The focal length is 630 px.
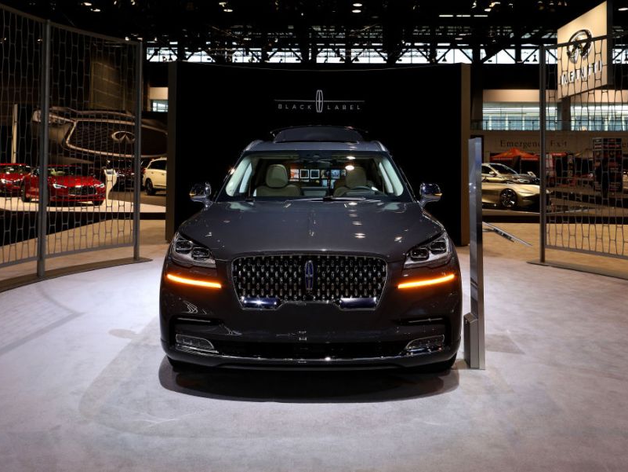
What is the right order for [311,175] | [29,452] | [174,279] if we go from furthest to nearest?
1. [311,175]
2. [174,279]
3. [29,452]

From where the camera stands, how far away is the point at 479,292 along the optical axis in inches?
142

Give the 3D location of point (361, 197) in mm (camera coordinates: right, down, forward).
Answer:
(310, -249, 4079)

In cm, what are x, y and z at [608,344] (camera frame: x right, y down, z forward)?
(197, 72, 420)

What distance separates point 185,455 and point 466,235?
8.71 metres

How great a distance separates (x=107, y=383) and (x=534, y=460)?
219 cm

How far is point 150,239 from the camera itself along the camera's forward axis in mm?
10980

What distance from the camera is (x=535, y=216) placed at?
50.7ft

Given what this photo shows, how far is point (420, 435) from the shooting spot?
2.71 metres

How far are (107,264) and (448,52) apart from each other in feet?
103

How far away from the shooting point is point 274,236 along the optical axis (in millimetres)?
3106

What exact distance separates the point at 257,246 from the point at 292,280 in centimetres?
24

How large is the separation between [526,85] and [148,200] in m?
23.1

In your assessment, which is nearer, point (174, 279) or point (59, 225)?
point (174, 279)

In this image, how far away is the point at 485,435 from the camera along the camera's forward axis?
2704 millimetres

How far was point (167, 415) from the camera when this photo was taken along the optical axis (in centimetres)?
295

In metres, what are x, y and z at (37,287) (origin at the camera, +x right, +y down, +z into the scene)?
(-2.78, 0.51, 6.38)

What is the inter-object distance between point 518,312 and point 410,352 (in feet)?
8.51

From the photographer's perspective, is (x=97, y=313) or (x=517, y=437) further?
(x=97, y=313)

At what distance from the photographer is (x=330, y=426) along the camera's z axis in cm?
281

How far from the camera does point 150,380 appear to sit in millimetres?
3458

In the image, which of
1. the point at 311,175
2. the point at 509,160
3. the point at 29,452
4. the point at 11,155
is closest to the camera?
the point at 29,452

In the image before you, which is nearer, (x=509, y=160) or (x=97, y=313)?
(x=97, y=313)
